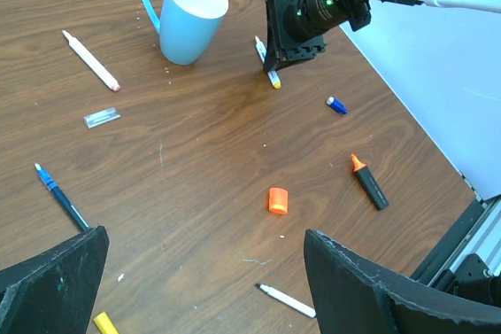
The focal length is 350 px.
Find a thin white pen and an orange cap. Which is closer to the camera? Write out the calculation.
Thin white pen: pixel (273, 77), depth ≈ 57.4 cm
Orange cap: pixel (277, 195), depth ≈ 47.0 cm
Depths: 47.0 < 57.4
Closer to the camera: orange cap
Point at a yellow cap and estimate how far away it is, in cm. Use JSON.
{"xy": [103, 321], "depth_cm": 33.6}
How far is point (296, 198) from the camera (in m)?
0.498
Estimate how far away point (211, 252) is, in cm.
41.6
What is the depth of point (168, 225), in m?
0.410
